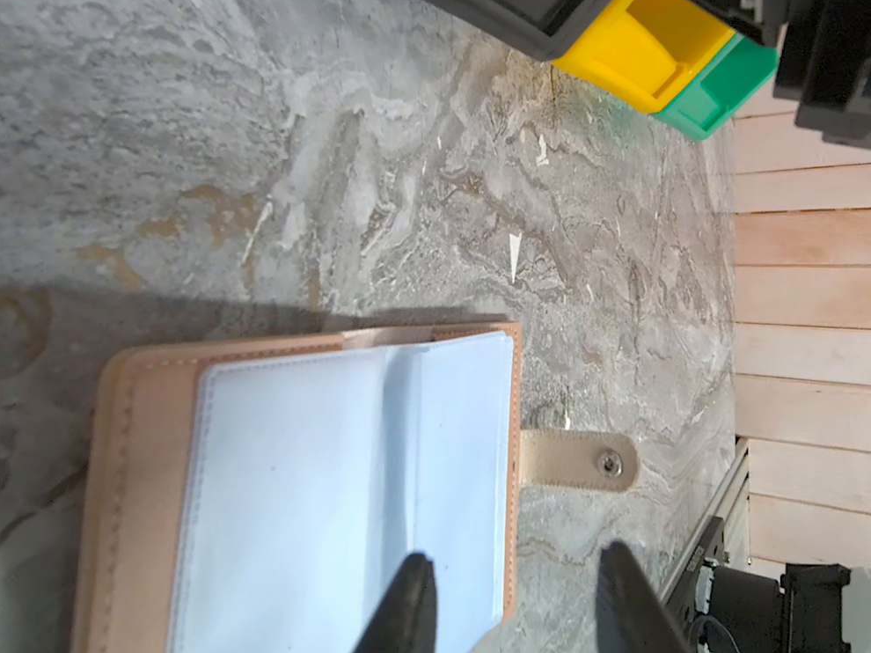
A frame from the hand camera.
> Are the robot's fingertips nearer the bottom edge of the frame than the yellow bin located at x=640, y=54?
yes
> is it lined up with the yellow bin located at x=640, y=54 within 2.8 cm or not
no
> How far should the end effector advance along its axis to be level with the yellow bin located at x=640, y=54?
19.9 cm
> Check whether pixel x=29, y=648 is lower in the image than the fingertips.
yes
